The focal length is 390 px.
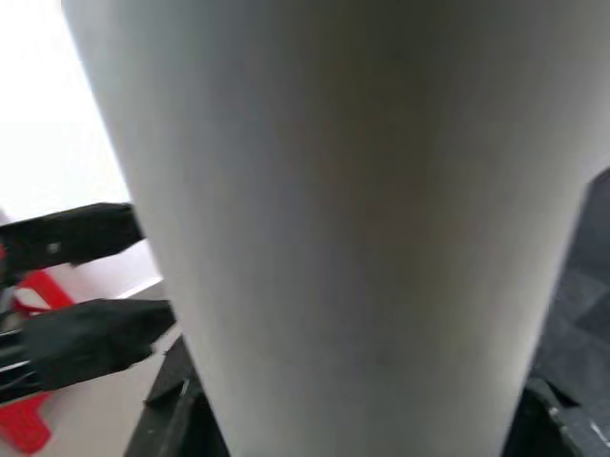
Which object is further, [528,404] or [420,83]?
[528,404]

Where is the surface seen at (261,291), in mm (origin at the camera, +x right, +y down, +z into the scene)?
(-6, 9, 51)

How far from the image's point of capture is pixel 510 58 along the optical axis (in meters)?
0.04

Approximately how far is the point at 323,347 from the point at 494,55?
0.04 meters

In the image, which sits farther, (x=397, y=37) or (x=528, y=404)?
(x=528, y=404)

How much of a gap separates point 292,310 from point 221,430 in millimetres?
30

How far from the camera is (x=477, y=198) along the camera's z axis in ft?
0.15

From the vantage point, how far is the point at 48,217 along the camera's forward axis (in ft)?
0.60

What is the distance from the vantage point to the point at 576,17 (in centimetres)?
4.1

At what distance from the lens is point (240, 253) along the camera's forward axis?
0.162 feet

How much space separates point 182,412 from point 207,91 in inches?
1.92

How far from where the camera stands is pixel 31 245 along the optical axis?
18.0 centimetres

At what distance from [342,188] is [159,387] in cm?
4.8

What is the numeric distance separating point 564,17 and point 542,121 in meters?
0.01

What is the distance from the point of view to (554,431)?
0.06 metres

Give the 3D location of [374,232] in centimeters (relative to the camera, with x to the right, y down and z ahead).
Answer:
(0.8, 0.1, 4.7)

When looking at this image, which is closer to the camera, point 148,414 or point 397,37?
point 397,37

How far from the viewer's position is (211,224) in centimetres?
4.9

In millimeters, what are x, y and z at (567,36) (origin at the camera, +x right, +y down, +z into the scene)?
(28, -20, 41)

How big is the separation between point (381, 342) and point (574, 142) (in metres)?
0.03

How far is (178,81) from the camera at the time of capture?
43 mm
